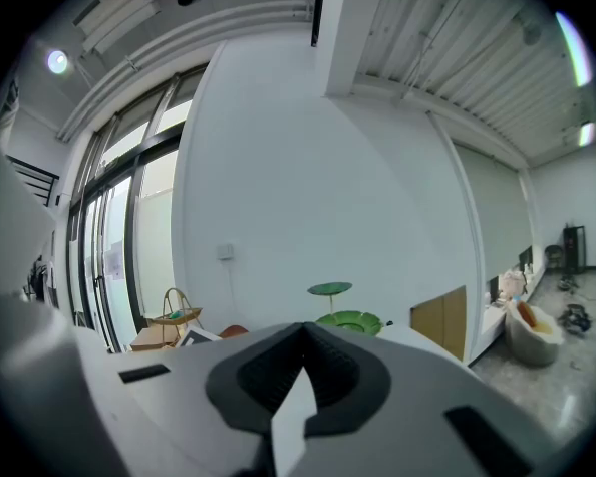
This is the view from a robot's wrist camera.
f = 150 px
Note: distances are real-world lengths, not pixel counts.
> Give me the direct distance from the spot at x=272, y=189 to the spot at x=378, y=203.
It comes to 65.7 cm.
> What's the depth of the spot at x=378, y=203 in this frame?
Estimated at 86.4 cm.
> How much distance lies between the spot at x=357, y=232 and the spot at x=232, y=192, point to point?
Estimated: 78.3 cm.
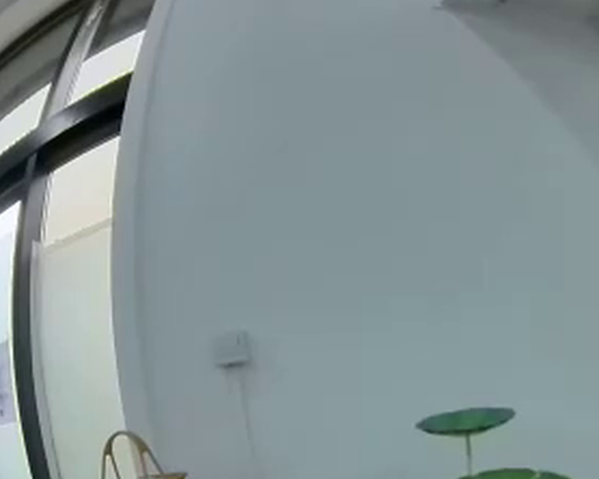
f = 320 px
> Give me the direct distance from the spot at x=309, y=419 to the spot at x=500, y=288.
It comes to 60.1 cm.
> What's the depth of the spot at x=283, y=434 in this frame?
Estimated at 72.3 cm.
> How much distance lies between the spot at x=569, y=277 and the spot at x=287, y=193, point to point?
Estimated: 80.9 cm.
